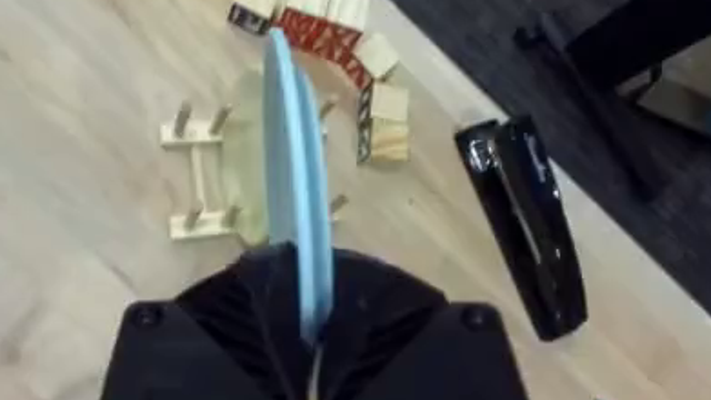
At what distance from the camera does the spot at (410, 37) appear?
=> The spot at (410, 37) sits 569 mm from the camera.
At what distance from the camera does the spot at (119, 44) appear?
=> The spot at (119, 44) sits 484 mm from the camera.
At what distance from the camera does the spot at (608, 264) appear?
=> The spot at (608, 264) sits 585 mm from the camera.
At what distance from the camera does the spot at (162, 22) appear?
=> The spot at (162, 22) sits 499 mm from the camera.
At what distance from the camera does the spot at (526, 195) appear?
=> The spot at (526, 195) sits 514 mm from the camera.
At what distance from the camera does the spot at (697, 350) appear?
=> The spot at (697, 350) sits 597 mm from the camera.
